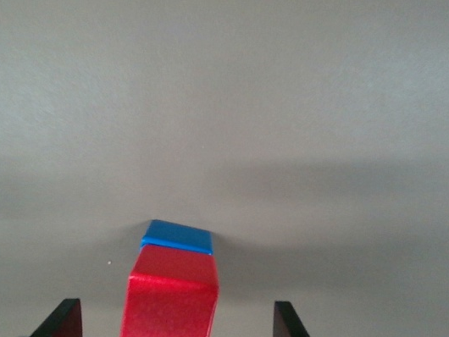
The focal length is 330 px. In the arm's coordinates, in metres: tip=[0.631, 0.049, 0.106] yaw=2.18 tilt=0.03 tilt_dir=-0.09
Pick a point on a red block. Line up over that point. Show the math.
Red block: at (171, 298)
Where the gripper would land: (181, 309)
Gap right in the image ≈ -0.005 m
Gap up in the image ≈ 0.006 m
Image right, in the arm's axes = (cos(yaw), sin(yaw)) = (cos(2.18), sin(2.18)) = (-0.572, 0.820)
Image up, in the arm's axes = (-sin(yaw), cos(yaw)) = (-0.820, -0.572)
Move = gap right × image right + gap up × image up = -0.005 × (-0.572, 0.820) + 0.006 × (-0.820, -0.572) = (-0.002, -0.008) m
New position = tip + move = (0.631, 0.049) + (-0.002, -0.008) = (0.629, 0.041) m
Length of the move = √((-0.002)² + (-0.008)²) = 0.008 m
Lined up already (within 0.02 m)? 0.008 < 0.02, so yes
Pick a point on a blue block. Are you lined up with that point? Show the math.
Blue block: at (162, 233)
Where the gripper would land: (181, 309)
Gap right in the image ≈ -0.020 m
Gap up in the image ≈ 0.017 m
Image right, in the arm's axes = (cos(yaw), sin(yaw)) = (cos(2.18), sin(2.18)) = (-0.572, 0.820)
Image up, in the arm's axes = (-sin(yaw), cos(yaw)) = (-0.820, -0.572)
Move = gap right × image right + gap up × image up = -0.020 × (-0.572, 0.820) + 0.017 × (-0.820, -0.572) = (-0.003, -0.026) m
New position = tip + move = (0.631, 0.049) + (-0.003, -0.026) = (0.628, 0.023) m
Length of the move = √((-0.003)² + (-0.026)²) = 0.026 m
Lined up (within 0.02 m)? 0.026 ≥ 0.02, so no
